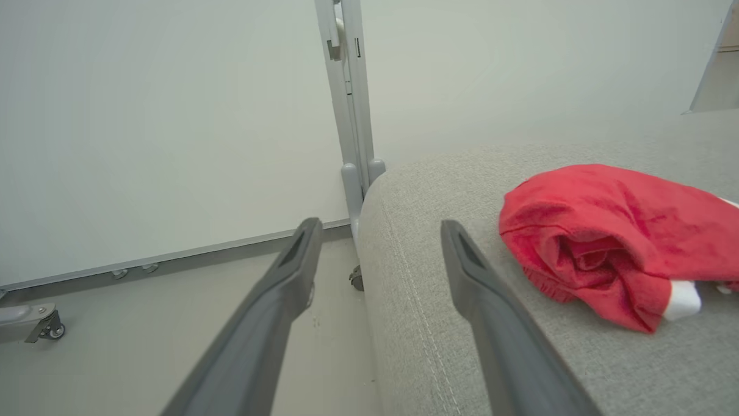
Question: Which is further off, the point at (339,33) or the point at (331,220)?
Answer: point at (331,220)

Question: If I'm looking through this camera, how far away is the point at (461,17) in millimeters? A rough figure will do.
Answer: 598

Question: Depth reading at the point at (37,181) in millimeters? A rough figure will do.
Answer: 611

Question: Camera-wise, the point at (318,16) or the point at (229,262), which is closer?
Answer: point at (318,16)

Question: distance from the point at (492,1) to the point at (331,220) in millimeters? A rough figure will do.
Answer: 613

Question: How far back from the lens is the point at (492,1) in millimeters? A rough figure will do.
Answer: 591

